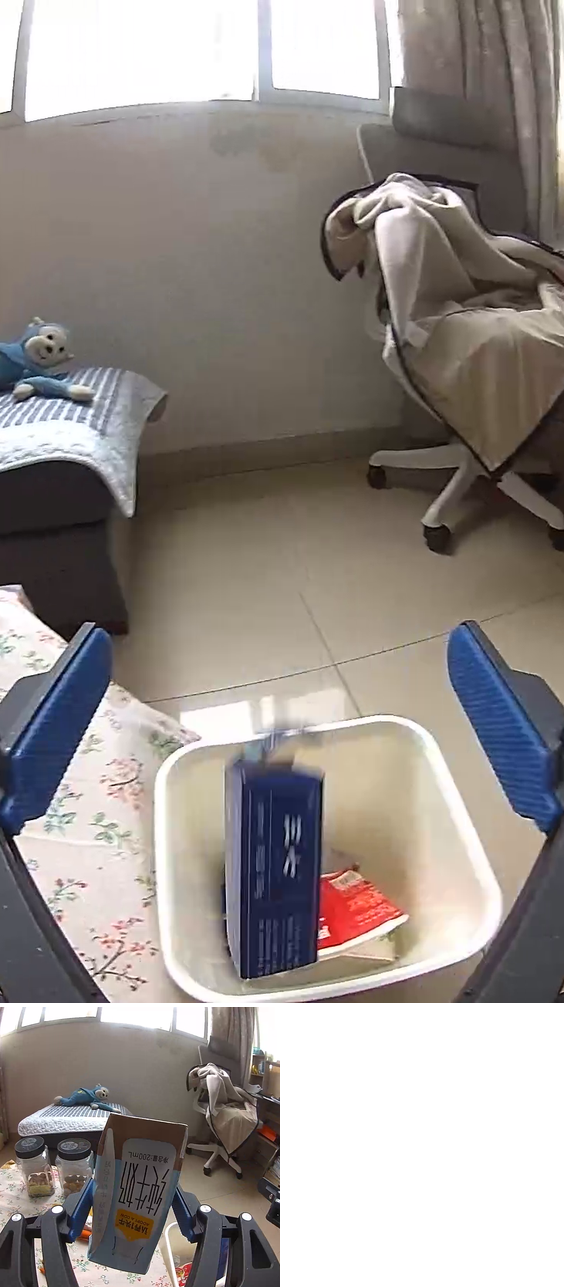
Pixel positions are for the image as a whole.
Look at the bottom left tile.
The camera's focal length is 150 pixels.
Q1. Depth-wise, the spot at pixel (84, 1052) or the spot at pixel (135, 1260): which comes first? Return JSON.
A1. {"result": "spot at pixel (135, 1260)"}

Q2. Say the depth of the spot at pixel (75, 1048). [cm] Return JSON.
A2. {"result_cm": 89.2}

Q3. Give me the range from the camera to the spot at pixel (99, 1247). [cm] Return JSON.
A3. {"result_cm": 8.6}

Q4. Tell me how far into the scene the spot at pixel (133, 1191) sits, measured from the camera. [cm] Return JSON.
A4. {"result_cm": 8.7}

